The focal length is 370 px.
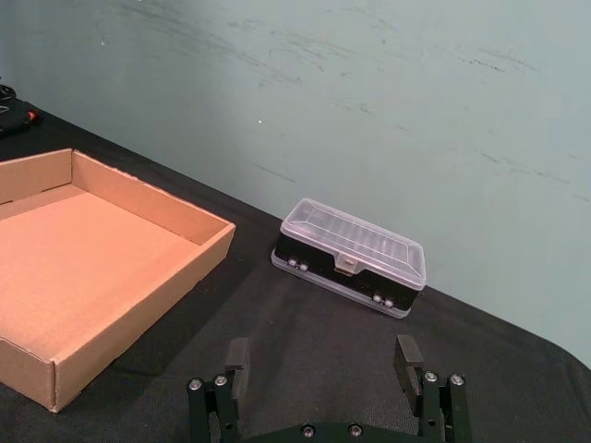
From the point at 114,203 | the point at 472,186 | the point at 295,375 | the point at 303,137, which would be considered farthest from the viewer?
the point at 303,137

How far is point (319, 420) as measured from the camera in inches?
9.76

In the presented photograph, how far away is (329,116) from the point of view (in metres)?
0.682

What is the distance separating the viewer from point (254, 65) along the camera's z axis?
2.286 feet

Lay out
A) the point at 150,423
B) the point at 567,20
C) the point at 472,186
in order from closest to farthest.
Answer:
the point at 150,423, the point at 567,20, the point at 472,186

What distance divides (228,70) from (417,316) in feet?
1.903

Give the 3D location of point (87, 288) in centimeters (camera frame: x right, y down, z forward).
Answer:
(-16.0, 5.1, 27.9)

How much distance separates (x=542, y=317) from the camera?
0.677m

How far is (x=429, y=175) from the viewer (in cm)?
65.7

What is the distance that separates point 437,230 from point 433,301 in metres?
0.289

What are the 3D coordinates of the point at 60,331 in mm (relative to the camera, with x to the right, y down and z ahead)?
(-157, 73, 241)

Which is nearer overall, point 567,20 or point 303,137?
point 567,20

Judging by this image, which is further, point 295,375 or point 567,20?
point 567,20

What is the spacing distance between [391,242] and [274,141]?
40.2cm

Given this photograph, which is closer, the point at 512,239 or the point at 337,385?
the point at 337,385

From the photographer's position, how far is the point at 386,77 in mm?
625

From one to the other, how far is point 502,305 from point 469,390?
0.448 metres

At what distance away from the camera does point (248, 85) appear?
71.3 centimetres

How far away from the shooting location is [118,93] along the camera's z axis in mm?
826

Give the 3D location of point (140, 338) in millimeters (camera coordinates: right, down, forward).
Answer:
(-110, 83, 258)

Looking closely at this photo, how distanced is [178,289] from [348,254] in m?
0.165

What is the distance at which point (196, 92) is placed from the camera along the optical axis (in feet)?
2.488

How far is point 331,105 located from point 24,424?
618mm
